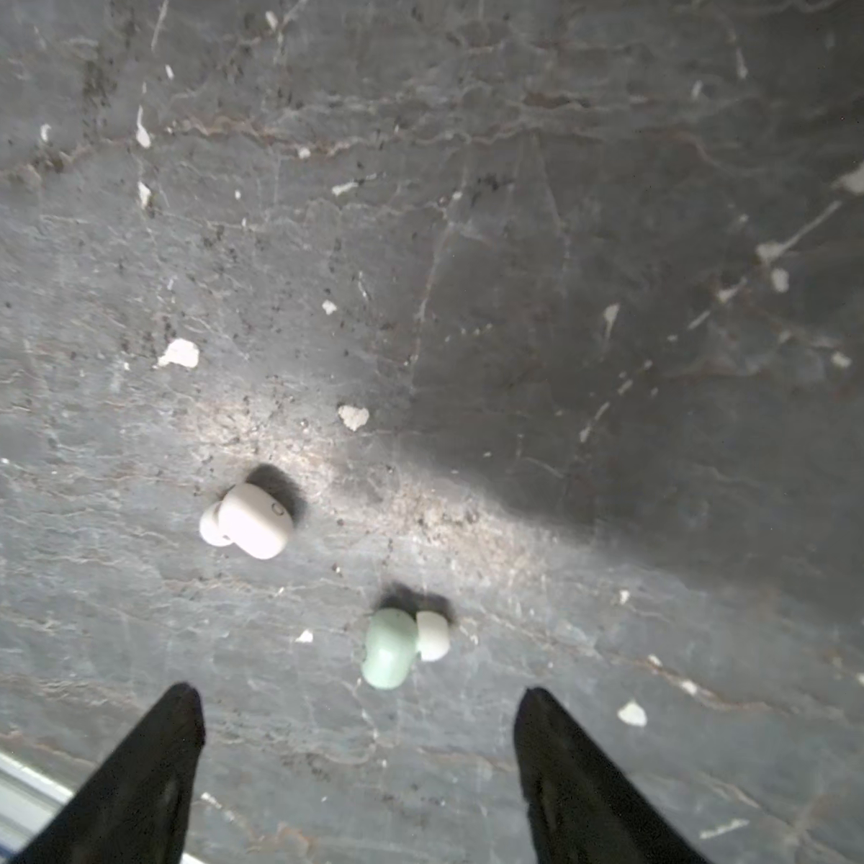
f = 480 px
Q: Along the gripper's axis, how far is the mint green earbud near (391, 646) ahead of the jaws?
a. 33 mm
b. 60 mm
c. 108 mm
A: a.
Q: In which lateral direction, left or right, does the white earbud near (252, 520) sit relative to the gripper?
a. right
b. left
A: b.
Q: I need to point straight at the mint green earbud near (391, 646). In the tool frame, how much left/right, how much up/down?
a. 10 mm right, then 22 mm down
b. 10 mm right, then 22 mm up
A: a.
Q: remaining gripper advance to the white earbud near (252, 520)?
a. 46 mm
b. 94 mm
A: a.
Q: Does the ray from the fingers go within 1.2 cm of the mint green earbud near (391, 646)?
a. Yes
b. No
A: b.
